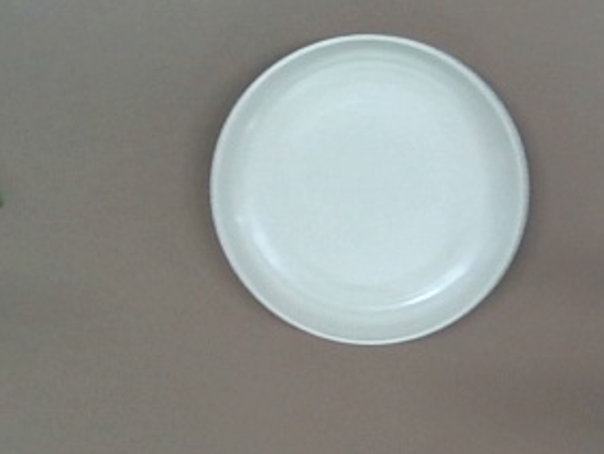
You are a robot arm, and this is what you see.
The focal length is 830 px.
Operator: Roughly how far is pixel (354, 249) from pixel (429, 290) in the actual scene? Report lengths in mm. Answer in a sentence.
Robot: distance from pixel (354, 249) to pixel (429, 290) is roughly 57 mm
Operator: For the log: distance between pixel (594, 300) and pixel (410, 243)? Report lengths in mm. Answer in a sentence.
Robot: Between pixel (594, 300) and pixel (410, 243), the distance is 133 mm.
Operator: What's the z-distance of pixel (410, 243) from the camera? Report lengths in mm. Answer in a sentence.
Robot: The distance between the camera and pixel (410, 243) comes out to 550 mm.
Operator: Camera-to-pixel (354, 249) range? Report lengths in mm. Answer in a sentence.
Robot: Pixel (354, 249) sits 555 mm from the camera.
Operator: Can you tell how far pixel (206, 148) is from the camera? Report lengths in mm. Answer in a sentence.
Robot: From the viewpoint of this photo, pixel (206, 148) is 557 mm away.
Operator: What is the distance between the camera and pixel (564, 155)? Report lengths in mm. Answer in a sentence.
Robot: Looking through the camera, pixel (564, 155) is about 528 mm away.
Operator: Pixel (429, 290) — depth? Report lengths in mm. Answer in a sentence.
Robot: The distance from the camera to pixel (429, 290) is 551 mm.
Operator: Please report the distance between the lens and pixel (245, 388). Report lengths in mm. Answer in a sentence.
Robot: The distance between the camera and pixel (245, 388) comes out to 592 mm.
